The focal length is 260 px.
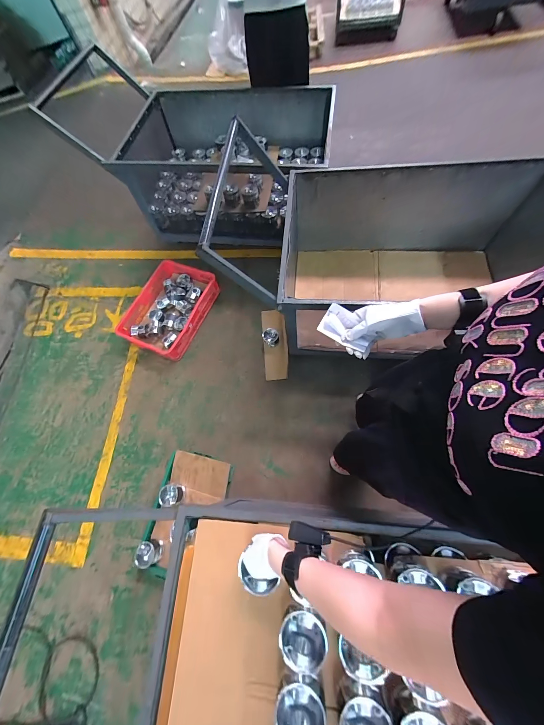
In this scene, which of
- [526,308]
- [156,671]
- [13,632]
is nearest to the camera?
[526,308]

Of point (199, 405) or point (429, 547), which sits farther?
point (199, 405)

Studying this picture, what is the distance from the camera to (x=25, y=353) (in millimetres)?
1623

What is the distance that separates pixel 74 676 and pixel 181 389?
128.9cm

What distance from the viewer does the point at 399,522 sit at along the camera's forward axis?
99.7cm

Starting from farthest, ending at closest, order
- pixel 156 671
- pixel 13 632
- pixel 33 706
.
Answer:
pixel 33 706 > pixel 156 671 > pixel 13 632

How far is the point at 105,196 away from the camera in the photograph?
1.48 metres

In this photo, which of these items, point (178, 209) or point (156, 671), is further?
point (178, 209)

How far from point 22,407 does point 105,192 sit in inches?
53.59

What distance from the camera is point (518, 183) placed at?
102.7cm

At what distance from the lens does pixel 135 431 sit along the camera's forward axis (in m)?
1.48

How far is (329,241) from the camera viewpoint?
144.5 cm

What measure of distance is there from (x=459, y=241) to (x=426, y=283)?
24.7 centimetres

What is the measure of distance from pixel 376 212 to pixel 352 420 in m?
1.06

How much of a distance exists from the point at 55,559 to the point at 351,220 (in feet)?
7.33

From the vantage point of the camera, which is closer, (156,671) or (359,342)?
(359,342)

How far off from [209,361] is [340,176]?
115.9cm

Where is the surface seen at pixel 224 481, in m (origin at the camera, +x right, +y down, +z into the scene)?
(-0.227, 0.558, 1.223)

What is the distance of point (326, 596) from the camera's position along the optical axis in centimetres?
36.1

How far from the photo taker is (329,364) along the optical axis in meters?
1.44

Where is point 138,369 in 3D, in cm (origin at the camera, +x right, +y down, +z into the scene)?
(-84.1, 4.2, 159.8)

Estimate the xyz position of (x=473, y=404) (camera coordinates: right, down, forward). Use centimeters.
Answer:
(19.3, 4.0, 25.1)

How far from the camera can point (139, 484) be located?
137.5 cm
